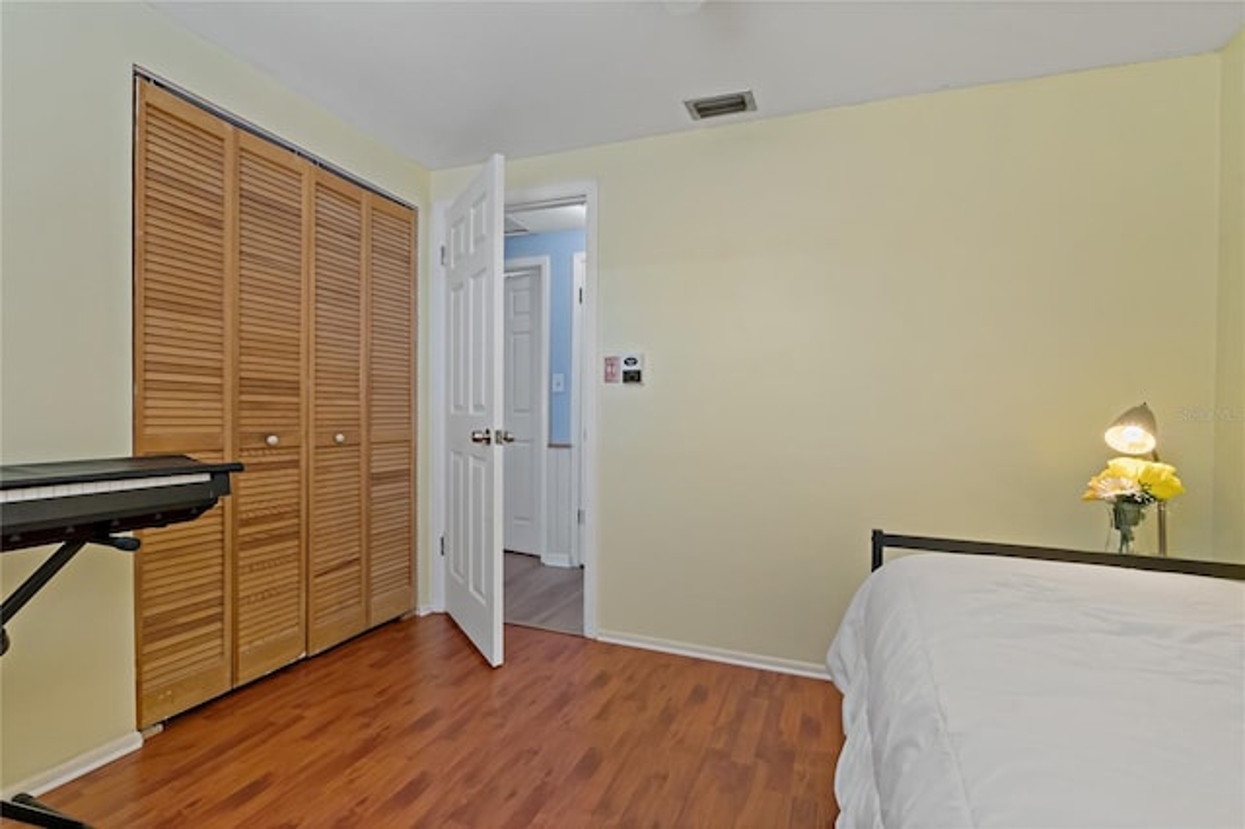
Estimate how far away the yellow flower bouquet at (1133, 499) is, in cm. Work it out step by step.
Endpoints: (1180, 477), (1116, 549)
Actual size ≈ 28.4 cm
Size in the image = √((1180 - 1116)² + (549 - 477)²) = 96 px
Focal length ≈ 600 px
Distance from the camera = focal length × actual size / size in the image = 600 × 28.4 / 96 = 177.5 cm
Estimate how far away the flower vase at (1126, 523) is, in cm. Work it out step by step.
Endpoints: (1131, 500), (1120, 553)
Actual size ≈ 16.3 cm
Size in the image = √((1131 - 1120)² + (553 - 500)²) = 54 px
Distance from the camera = focal length × actual size / size in the image = 600 × 16.3 / 54 = 181.1 cm
